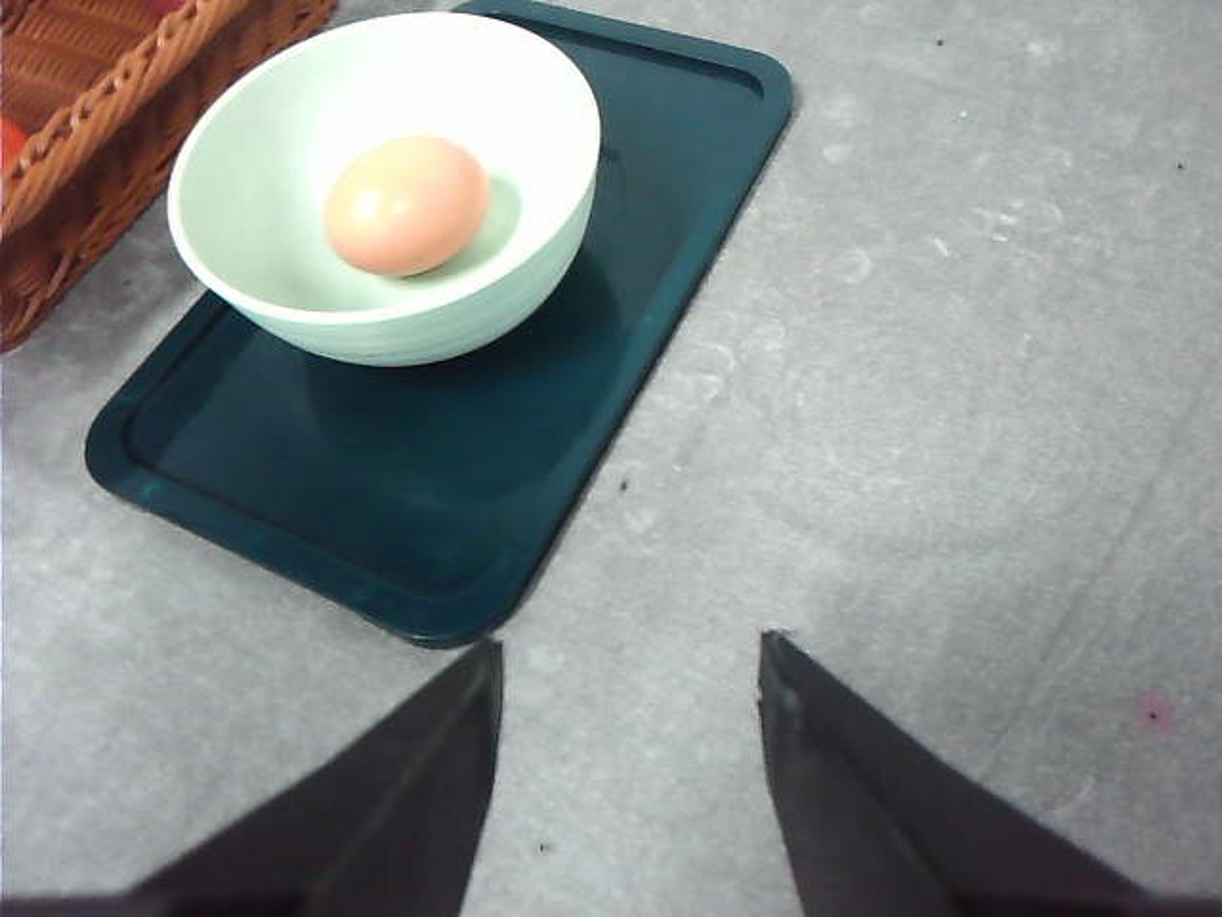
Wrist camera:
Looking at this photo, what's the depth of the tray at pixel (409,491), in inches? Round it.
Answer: Approximately 11in.
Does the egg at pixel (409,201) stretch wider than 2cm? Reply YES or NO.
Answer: YES.
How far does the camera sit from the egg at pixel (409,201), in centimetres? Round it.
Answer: Approximately 28cm.
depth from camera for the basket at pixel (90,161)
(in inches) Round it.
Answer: Approximately 12in.
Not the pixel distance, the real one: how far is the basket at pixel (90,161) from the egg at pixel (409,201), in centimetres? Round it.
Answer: Approximately 12cm.
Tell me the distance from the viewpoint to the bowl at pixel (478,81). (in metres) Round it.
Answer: Approximately 0.30m.
